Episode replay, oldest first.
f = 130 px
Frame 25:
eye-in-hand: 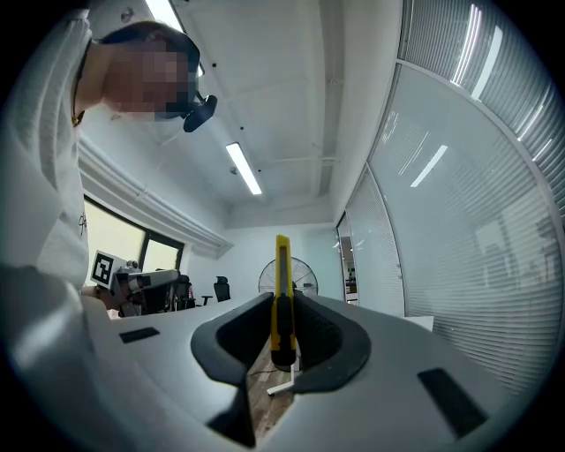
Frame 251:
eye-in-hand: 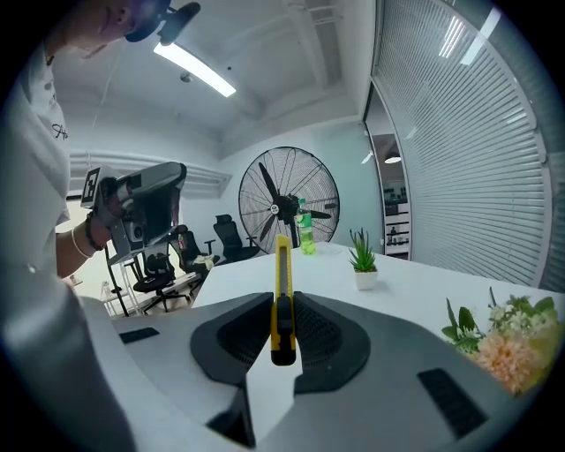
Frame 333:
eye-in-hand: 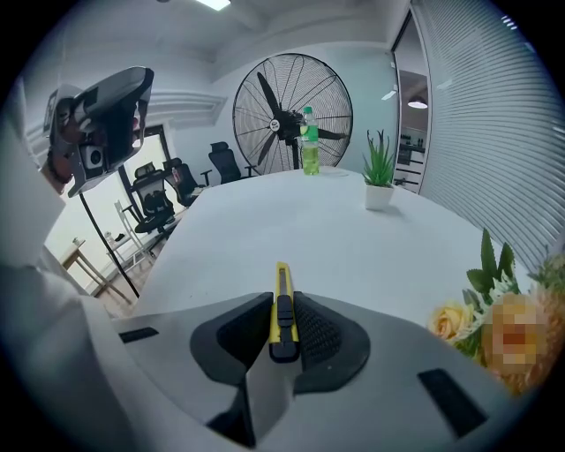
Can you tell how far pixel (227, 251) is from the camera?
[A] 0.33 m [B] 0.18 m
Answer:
B
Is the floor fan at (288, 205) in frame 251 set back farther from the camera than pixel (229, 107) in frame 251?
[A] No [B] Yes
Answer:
A
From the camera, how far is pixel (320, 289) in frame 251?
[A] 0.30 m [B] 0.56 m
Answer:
A
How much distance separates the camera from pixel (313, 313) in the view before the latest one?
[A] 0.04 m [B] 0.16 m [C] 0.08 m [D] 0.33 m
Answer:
C
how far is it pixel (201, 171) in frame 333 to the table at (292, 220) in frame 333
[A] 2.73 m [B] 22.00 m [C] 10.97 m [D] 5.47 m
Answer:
A
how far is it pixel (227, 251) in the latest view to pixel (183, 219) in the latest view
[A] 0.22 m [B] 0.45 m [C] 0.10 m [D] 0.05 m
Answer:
A
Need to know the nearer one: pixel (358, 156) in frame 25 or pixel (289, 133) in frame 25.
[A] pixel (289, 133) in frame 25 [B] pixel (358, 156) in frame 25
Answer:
B
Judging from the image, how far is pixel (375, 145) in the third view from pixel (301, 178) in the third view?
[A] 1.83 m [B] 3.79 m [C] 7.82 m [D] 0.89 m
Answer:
A
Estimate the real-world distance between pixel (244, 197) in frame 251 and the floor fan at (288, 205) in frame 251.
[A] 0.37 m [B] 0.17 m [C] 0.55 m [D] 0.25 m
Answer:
A
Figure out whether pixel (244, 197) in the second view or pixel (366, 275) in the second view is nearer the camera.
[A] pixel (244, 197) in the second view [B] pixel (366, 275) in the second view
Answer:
B
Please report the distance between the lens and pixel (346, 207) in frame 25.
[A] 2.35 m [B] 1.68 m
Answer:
A
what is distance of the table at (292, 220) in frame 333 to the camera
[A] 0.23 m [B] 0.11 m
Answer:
A
